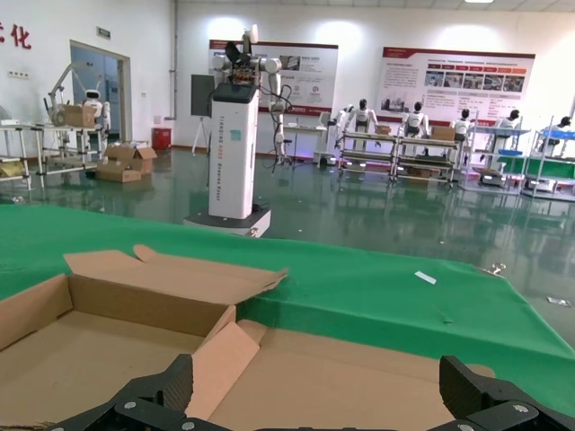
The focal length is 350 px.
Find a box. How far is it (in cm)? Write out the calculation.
Location: (76, 116)
Edges: (64, 116), (94, 116)
Size in the image = 94 - 64 = 30 px
Actual size ≈ 37.0 cm
Distance from the camera = focal length × actual size / size in the image = 350 × 37.0 / 30 = 431.7 cm
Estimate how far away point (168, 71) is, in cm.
675.1
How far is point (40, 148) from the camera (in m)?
4.414
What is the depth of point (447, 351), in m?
0.463
